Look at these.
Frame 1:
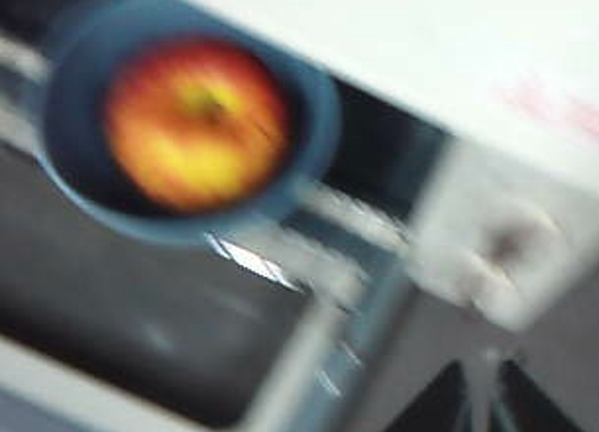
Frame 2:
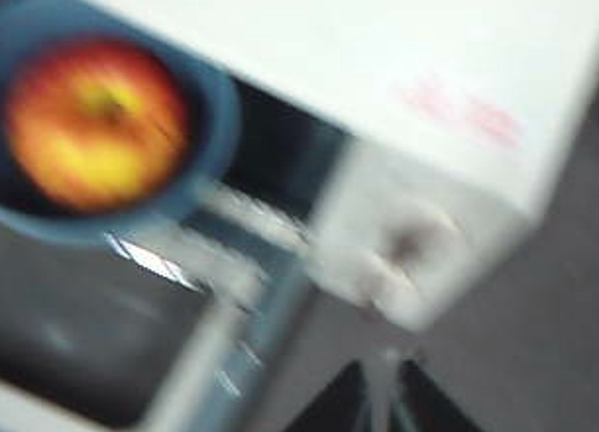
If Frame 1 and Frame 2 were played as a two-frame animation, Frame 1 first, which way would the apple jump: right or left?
left
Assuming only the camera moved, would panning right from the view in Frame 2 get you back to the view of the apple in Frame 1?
no
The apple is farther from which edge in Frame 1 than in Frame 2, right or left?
left
